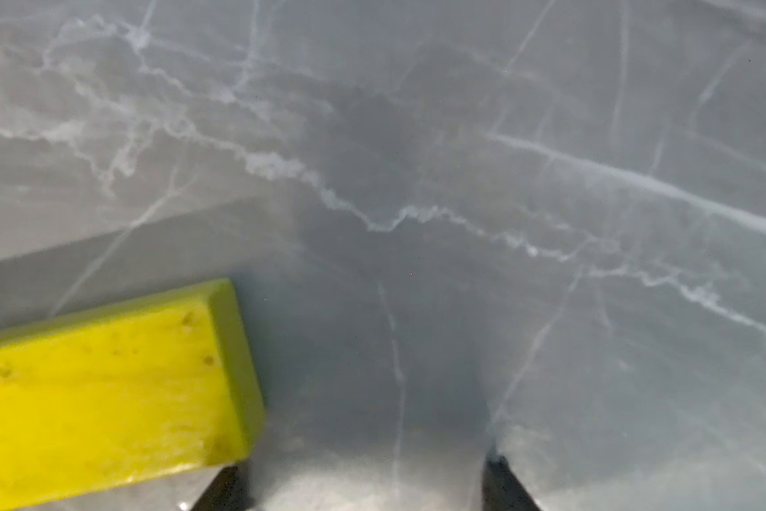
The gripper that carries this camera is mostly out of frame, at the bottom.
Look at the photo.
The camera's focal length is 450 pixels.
Prompt: Which way is the yellow block at (x=1, y=413) from the hand, and how far along each of the hand's axes, in meters? Count left and down and forward as positive.
Response: [0.067, -0.025, -0.004]

